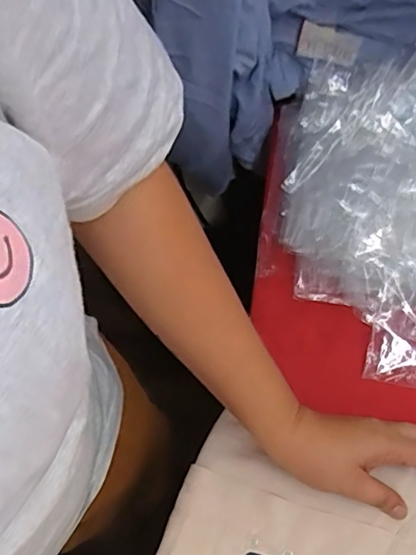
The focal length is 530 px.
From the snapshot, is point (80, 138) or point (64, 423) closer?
point (64, 423)

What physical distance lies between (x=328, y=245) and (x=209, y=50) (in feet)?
0.819

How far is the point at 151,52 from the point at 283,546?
370mm

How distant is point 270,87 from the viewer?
2.328 ft

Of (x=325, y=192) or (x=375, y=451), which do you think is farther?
(x=325, y=192)

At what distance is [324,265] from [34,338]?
0.384 meters

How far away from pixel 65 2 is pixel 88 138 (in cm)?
6.5

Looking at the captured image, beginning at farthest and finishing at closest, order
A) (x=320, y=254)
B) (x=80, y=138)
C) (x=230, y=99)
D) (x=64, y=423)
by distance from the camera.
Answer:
(x=230, y=99), (x=320, y=254), (x=80, y=138), (x=64, y=423)

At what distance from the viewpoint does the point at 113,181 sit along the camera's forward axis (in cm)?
36.7

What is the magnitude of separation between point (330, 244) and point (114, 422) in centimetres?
29.1

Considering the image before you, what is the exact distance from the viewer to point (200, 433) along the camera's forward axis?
838 millimetres

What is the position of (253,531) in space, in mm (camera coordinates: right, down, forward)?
(37, 216, 422)

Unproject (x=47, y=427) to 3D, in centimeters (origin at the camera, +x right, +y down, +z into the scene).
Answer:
(-7.6, 7.7, 27.5)

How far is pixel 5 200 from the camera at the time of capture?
0.800 feet

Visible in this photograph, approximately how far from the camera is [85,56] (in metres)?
0.309

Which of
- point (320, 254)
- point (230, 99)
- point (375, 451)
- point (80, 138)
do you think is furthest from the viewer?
point (230, 99)

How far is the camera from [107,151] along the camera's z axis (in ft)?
1.152

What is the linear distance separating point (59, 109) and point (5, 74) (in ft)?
0.120

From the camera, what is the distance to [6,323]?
0.783 feet

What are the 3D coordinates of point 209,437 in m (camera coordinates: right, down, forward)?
(0.003, 0.149, 0.479)

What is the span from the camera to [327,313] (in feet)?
1.832

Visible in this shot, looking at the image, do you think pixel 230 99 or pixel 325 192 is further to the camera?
pixel 230 99

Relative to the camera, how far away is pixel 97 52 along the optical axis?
1.045 ft
